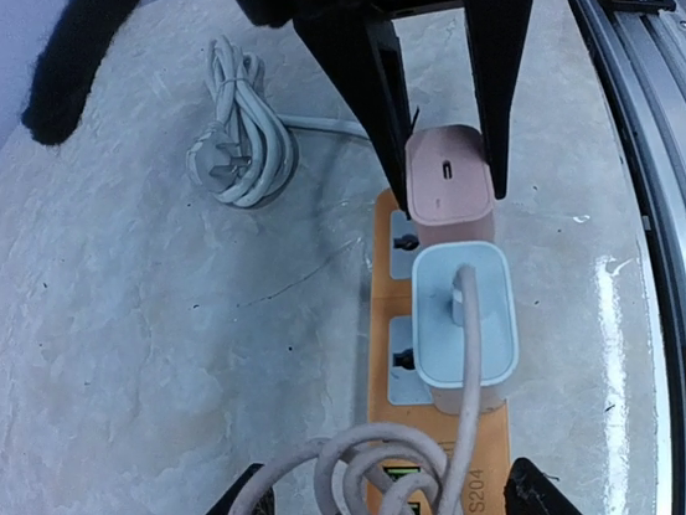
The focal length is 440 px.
If the photo were flipped upside down, which of the seated white charger at pixel (438, 339) or the pink charger at pixel (449, 180) would end up nearer the bottom edge?

the pink charger

A curtain is lowered over the photo from its top edge. Which of the pink charger at pixel (449, 180) or the seated white charger at pixel (438, 339) gets covered first?

the pink charger

